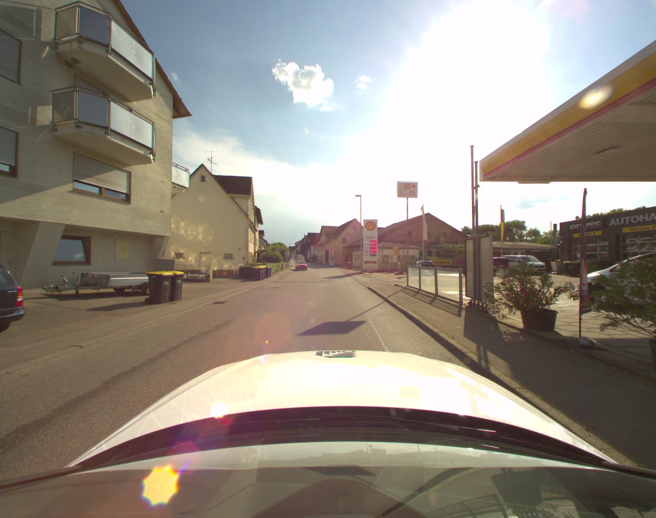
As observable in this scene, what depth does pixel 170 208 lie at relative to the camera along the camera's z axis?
12.6 m

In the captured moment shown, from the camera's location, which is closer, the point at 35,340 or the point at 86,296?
the point at 35,340

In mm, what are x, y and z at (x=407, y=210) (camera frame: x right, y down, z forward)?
(3748, -2334, 12225)

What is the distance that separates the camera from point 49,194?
806cm

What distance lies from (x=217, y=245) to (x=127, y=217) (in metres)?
12.7

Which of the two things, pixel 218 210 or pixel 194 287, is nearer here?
pixel 194 287

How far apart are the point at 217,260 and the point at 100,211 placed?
13780 mm

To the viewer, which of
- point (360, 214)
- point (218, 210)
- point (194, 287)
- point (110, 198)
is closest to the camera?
point (110, 198)

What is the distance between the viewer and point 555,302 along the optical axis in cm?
422

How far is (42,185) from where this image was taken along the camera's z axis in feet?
25.8

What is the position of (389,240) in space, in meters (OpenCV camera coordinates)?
(10.64, -3.15, 45.48)

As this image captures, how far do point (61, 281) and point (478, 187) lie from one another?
14.4m

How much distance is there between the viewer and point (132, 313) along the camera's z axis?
7052mm

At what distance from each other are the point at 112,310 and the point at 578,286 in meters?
10.9

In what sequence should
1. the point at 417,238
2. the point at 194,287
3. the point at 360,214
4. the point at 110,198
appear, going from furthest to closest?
1. the point at 417,238
2. the point at 360,214
3. the point at 194,287
4. the point at 110,198

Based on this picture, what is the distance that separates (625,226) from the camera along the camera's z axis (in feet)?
62.2

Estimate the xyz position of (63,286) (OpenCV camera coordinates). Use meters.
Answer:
(-9.12, 0.96, 8.33)

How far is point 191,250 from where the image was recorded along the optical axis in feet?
73.7

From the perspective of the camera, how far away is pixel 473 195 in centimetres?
654

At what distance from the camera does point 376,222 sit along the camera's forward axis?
29153 millimetres

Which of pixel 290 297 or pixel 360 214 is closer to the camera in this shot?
pixel 290 297

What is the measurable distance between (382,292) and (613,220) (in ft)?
74.5

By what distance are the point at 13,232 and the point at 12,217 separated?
1204 millimetres
